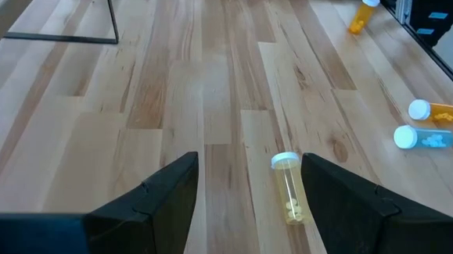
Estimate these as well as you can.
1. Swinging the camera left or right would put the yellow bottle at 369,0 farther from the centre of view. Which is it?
Left
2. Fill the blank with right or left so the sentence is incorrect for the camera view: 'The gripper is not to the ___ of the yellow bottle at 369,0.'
Left
